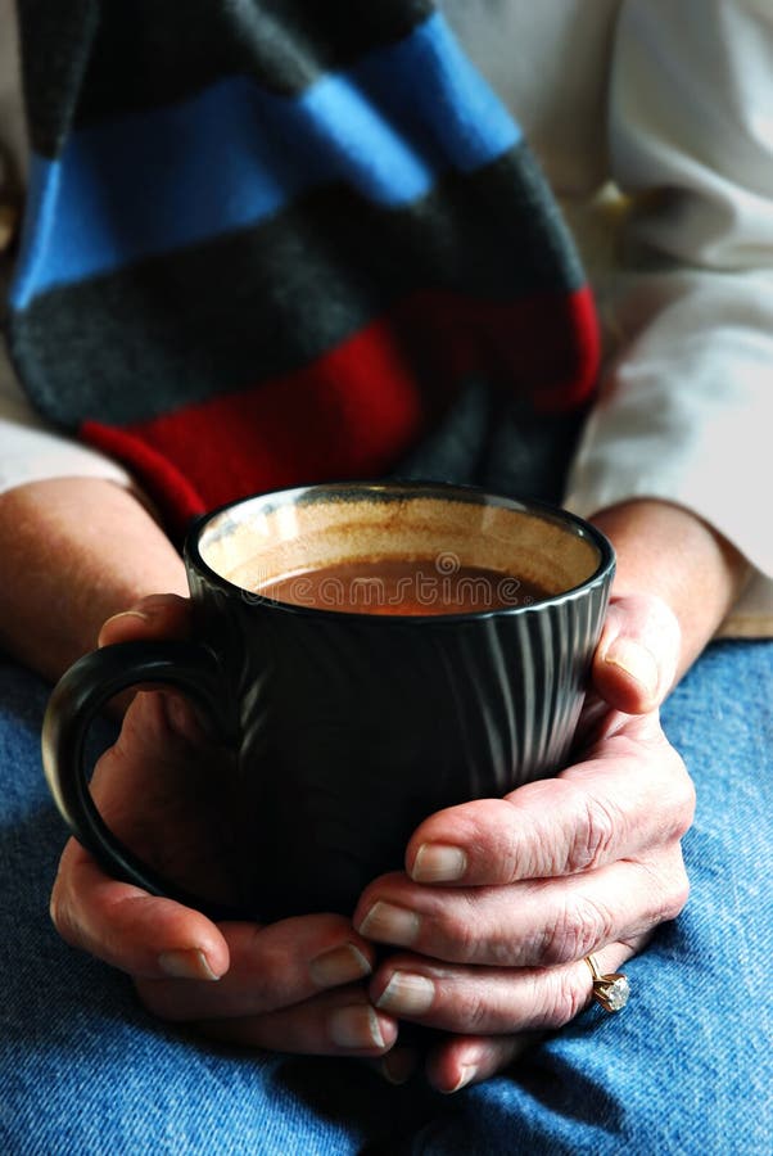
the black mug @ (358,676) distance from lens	377mm
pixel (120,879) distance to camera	411mm
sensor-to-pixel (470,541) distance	433mm
